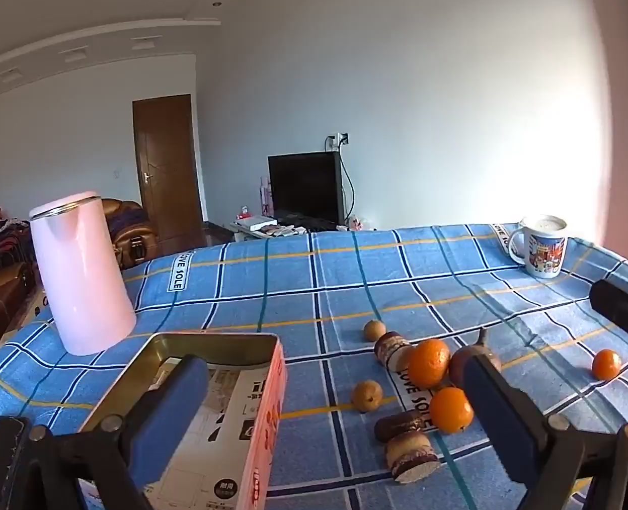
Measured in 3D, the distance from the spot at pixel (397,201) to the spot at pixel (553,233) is 48.5 inches.
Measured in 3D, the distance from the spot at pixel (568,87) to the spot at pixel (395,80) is 34.5 inches.
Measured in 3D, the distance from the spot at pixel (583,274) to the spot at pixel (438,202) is 41.6 inches.
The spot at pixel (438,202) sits 54.9 inches from the camera.
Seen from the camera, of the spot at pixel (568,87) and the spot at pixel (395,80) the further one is the spot at pixel (395,80).
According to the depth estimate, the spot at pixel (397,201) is 63.0 inches from the camera.
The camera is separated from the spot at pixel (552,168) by 35.3 inches.
